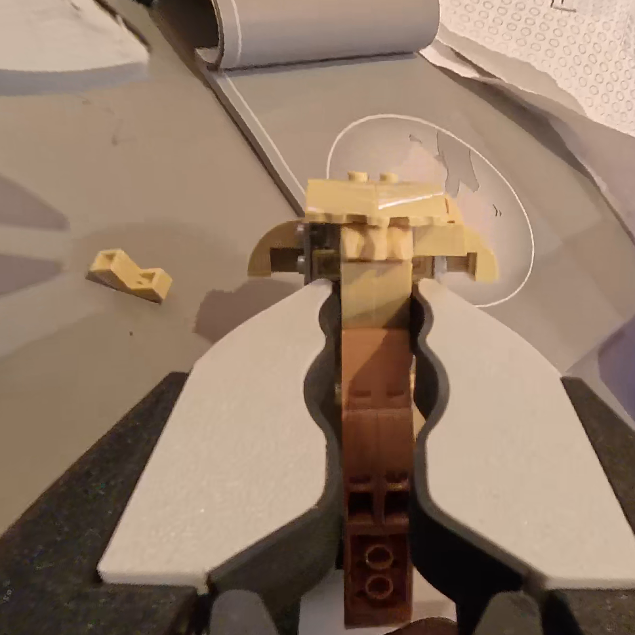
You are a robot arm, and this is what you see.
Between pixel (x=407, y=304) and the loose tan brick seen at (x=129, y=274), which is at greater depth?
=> The loose tan brick seen at (x=129, y=274).
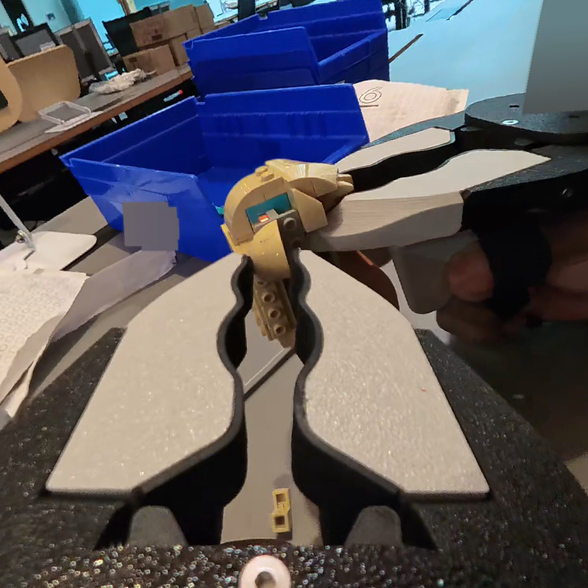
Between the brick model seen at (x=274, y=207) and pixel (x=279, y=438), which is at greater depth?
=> Pixel (x=279, y=438).
